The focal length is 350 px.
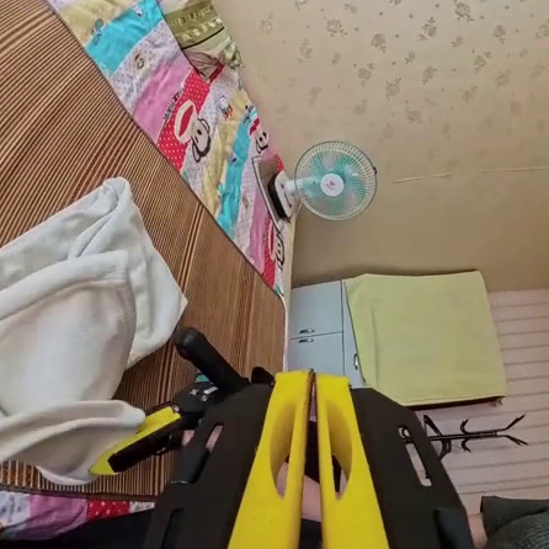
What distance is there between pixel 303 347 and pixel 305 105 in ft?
4.909

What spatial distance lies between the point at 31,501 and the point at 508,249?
2.661 m

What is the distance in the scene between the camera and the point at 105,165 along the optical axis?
2.315 ft

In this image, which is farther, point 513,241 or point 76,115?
point 513,241

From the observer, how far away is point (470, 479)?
5.854 feet

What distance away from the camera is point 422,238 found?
7.041ft

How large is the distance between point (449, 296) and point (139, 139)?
2.152 m

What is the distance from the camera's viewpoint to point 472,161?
1647 millimetres

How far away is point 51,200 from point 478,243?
2307 millimetres

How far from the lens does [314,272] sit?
8.260 feet

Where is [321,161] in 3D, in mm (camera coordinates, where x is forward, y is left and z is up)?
(1516, -193, 497)

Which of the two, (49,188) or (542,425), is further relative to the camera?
(542,425)

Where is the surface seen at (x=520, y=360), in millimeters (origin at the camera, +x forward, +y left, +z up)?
(2098, -1797, -521)

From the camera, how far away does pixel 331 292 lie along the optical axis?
8.170 ft

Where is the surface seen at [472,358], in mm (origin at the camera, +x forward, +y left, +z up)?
(2033, -1315, -500)

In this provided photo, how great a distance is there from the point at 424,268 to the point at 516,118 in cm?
124.5

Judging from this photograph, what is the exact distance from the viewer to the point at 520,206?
5.907 ft

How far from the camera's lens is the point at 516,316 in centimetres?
227.5

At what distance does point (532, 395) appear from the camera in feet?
6.354

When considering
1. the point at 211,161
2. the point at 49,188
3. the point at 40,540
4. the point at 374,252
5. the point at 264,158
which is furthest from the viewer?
the point at 374,252

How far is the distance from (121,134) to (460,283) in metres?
2.279

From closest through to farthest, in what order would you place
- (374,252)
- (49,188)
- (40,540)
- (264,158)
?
(40,540) < (49,188) < (264,158) < (374,252)

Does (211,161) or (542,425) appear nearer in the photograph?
(211,161)
